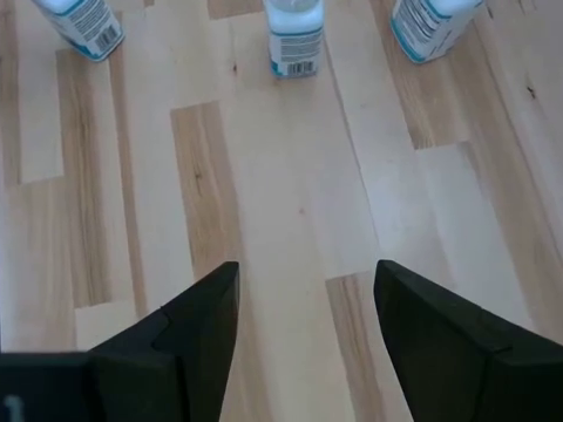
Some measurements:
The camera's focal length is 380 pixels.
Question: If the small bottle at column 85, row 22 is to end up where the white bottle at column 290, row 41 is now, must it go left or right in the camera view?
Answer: right

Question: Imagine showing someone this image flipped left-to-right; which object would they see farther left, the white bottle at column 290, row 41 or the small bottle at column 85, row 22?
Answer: the white bottle

